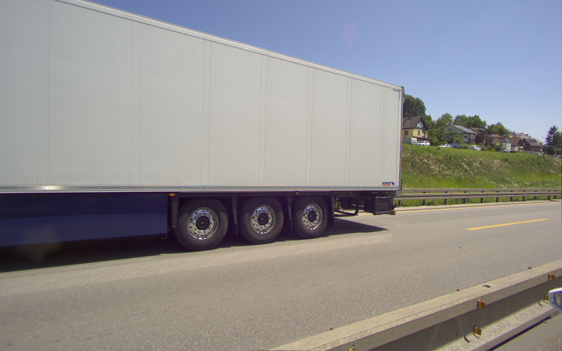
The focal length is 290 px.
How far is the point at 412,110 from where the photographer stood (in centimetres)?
855

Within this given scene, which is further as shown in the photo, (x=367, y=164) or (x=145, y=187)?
(x=367, y=164)

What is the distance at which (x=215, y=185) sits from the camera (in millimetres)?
5579

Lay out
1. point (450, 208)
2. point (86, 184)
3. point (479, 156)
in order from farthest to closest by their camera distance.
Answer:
point (479, 156) → point (450, 208) → point (86, 184)

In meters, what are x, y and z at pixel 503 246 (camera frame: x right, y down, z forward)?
(4.84, 1.46, 6.35)

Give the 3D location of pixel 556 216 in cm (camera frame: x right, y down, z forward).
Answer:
(1123, 152, 1183)

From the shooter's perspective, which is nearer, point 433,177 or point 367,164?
point 367,164

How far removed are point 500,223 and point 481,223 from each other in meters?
0.74

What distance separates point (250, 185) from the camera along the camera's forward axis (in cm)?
596

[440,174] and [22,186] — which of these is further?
[440,174]

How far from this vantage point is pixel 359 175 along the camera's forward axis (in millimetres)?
7542

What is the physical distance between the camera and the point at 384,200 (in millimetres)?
8583

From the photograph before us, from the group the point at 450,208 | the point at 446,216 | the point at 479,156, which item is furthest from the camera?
the point at 479,156

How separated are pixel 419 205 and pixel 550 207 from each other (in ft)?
24.2

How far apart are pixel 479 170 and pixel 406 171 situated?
46.0 metres

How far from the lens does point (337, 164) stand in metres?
7.14

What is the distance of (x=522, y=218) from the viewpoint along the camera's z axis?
11004 millimetres

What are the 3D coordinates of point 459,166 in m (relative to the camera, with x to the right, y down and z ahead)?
(25.27, -1.54, 41.34)

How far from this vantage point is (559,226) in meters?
9.10

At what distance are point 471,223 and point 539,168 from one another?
77448 mm

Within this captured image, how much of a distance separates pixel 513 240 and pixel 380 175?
342 centimetres

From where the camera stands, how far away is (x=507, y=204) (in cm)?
1636

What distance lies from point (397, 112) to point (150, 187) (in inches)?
264
